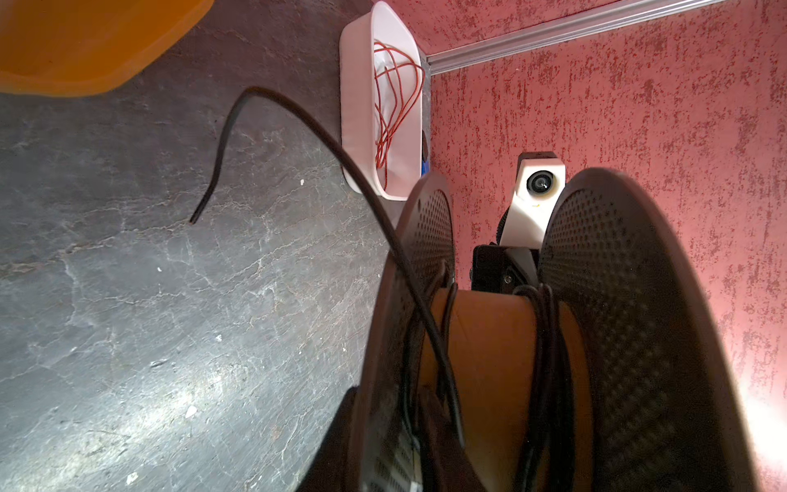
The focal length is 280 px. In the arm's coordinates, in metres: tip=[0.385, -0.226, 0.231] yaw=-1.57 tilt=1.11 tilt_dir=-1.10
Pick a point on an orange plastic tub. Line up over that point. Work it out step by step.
Orange plastic tub: at (78, 46)
Going straight down, the gripper lands at: (388, 404)
Error right in the picture ≈ -0.020 m
Error up in the picture ≈ 0.158 m
Picture right, in the arm's axes = (cos(yaw), sin(yaw)) = (cos(-1.57), sin(-1.57)) = (0.001, -1.000)
Picture up, in the arm's axes = (-sin(yaw), cos(yaw)) = (1.000, 0.001)
Move = error right × picture right + error up × picture up = -0.020 × (0.001, -1.000) + 0.158 × (1.000, 0.001) = (0.158, 0.020) m
Goal = tip + move = (0.385, -0.226) + (0.158, 0.020) = (0.543, -0.206) m
Length of the move = √(0.158² + 0.020²) = 0.159 m
Lined up before the move (within 0.02 m)? 0.159 ≥ 0.02, so no
